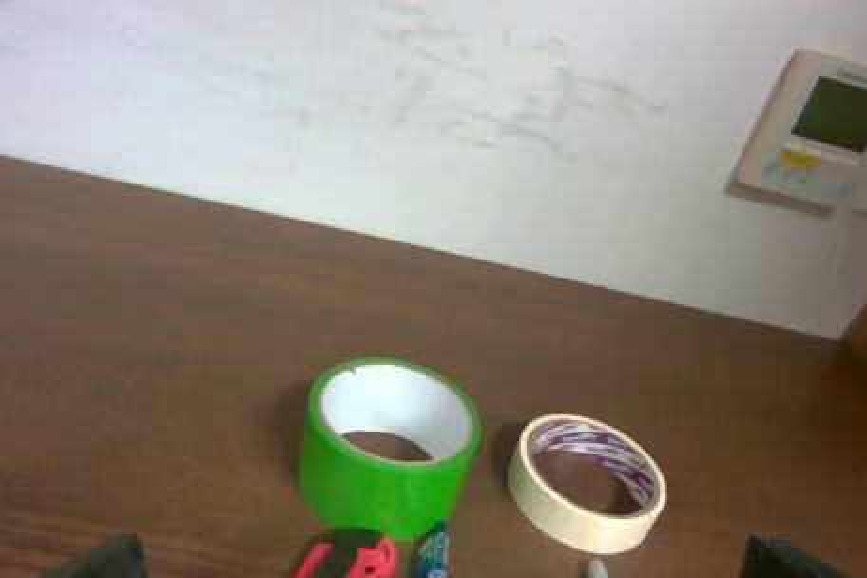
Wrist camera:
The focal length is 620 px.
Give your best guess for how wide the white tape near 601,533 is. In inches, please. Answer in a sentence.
The white tape near 601,533 is roughly 3.3 in across.
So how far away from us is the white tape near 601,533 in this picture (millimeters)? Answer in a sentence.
The white tape near 601,533 is at a depth of 331 mm.
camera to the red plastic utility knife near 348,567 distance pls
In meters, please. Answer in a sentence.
Along the camera's viewing axis, the red plastic utility knife near 348,567 is 0.278 m out.
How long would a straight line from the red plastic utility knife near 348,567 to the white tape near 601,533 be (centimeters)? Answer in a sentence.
The distance of the red plastic utility knife near 348,567 from the white tape near 601,533 is about 13.7 cm.
